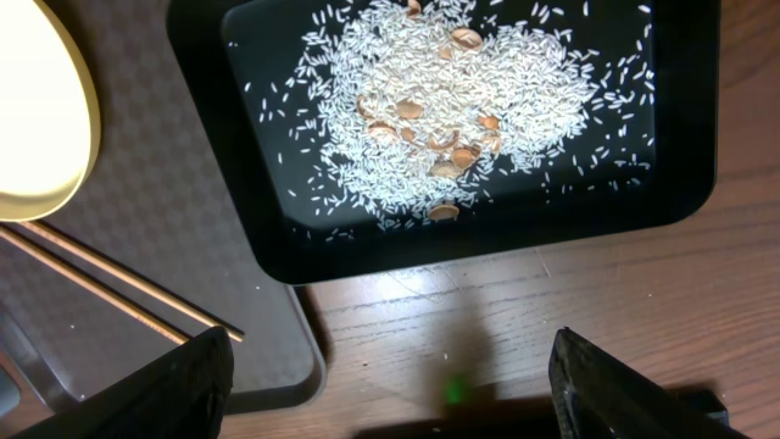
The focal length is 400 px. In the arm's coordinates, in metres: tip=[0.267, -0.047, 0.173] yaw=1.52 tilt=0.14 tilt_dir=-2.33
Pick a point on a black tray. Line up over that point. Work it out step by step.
Black tray: at (521, 221)
Where the gripper would land: (416, 180)
Error right in the image ~ 0.069 m
Error up in the image ~ -0.025 m
Image right, in the arm's axes = (cos(yaw), sin(yaw)) = (cos(1.52), sin(1.52)) = (0.051, 0.999)
Image up, in the arm's axes = (-sin(yaw), cos(yaw)) = (-0.999, 0.051)
Move = error right * image right + error up * image up = 0.069 * (0.051, 0.999) + (-0.025) * (-0.999, 0.051) = (0.028, 0.068) m
Target = tip + move = (0.267, -0.047) + (0.028, 0.068) = (0.295, 0.021) m
Distance to move = sqrt(0.028**2 + 0.068**2) = 0.074 m
Lined up before moving (within 0.02 m)? 0.074 >= 0.02, so no
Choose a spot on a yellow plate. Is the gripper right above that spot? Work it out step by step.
Yellow plate: at (50, 111)
Where the gripper would land: (416, 180)
Error right in the image ~ -0.268 m
Error up in the image ~ 0.043 m
Image right, in the arm's axes = (cos(yaw), sin(yaw)) = (cos(1.52), sin(1.52)) = (0.051, 0.999)
Image up, in the arm's axes = (-sin(yaw), cos(yaw)) = (-0.999, 0.051)
Move = error right * image right + error up * image up = -0.268 * (0.051, 0.999) + 0.043 * (-0.999, 0.051) = (-0.057, -0.266) m
Target = tip + move = (0.267, -0.047) + (-0.057, -0.266) = (0.210, -0.313) m
Distance to move = sqrt((-0.057)**2 + (-0.266)**2) = 0.272 m
Lined up (within 0.02 m)? 0.272 >= 0.02, so no
